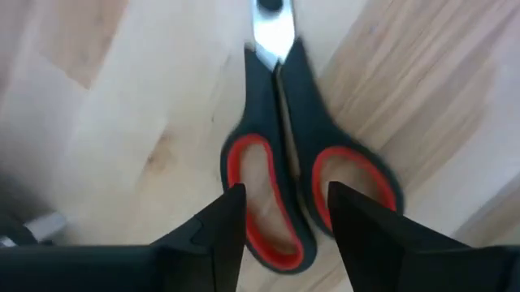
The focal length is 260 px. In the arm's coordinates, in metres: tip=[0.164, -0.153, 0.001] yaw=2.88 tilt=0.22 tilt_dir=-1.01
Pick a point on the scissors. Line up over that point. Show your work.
Scissors: at (279, 162)
Where the gripper would land: (288, 185)
Offset right in the image ≈ -0.004 m
Offset up in the image ≈ 0.011 m
Image right, in the arm's axes = (cos(yaw), sin(yaw)) = (cos(2.88), sin(2.88)) = (-0.966, 0.259)
Image up, in the arm's axes = (-sin(yaw), cos(yaw)) = (-0.259, -0.966)
Move = offset right × image right + offset up × image up = -0.004 × (-0.966, 0.259) + 0.011 × (-0.259, -0.966) = (0.001, -0.012) m
New position = tip + move = (0.164, -0.153) + (0.001, -0.012) = (0.165, -0.165) m
Distance to move = √(0.001² + (-0.012)²) = 0.012 m
Lined up already (within 0.02 m)? 0.012 < 0.02, so yes
